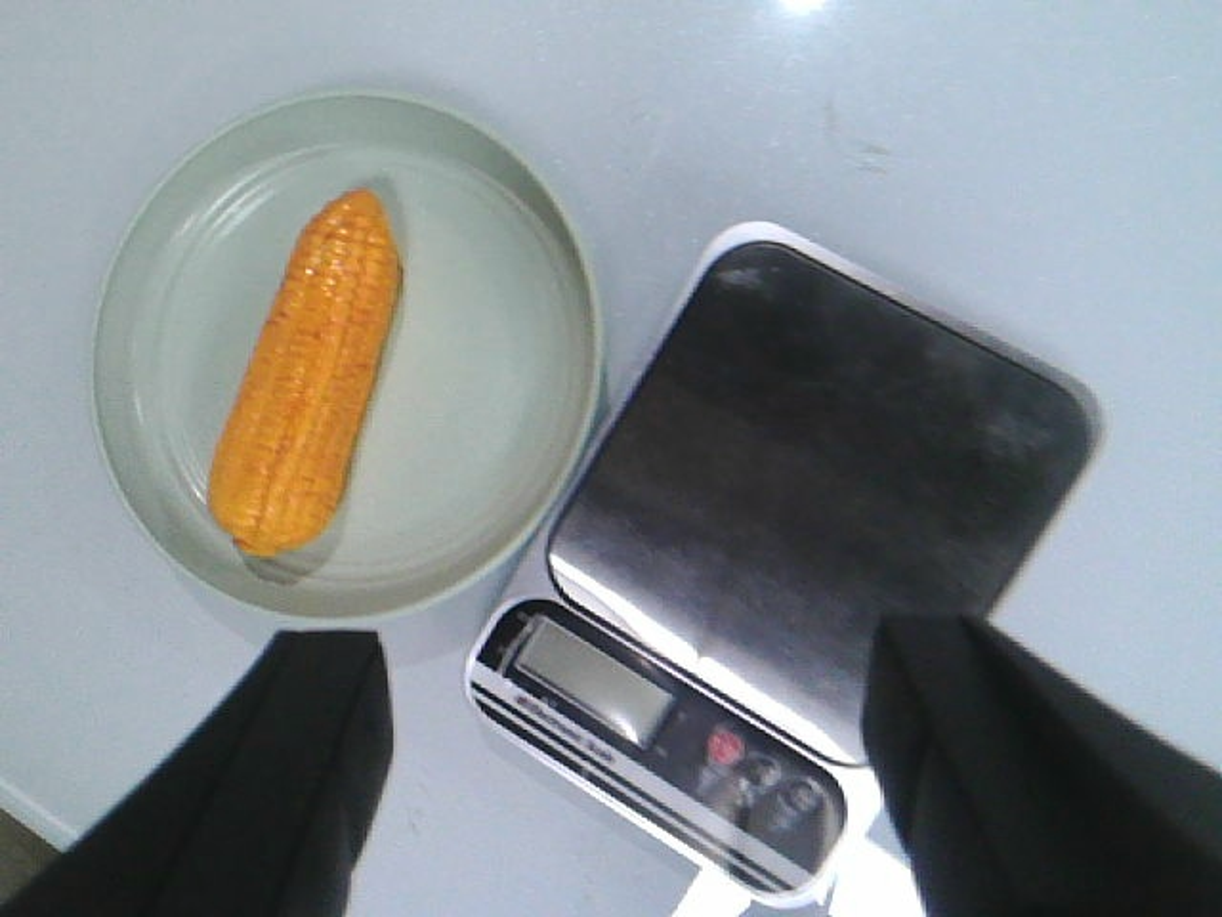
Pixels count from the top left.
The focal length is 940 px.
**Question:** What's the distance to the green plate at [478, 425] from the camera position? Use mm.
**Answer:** approx. 356 mm

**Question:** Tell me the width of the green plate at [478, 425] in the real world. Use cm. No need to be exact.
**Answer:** approx. 19 cm

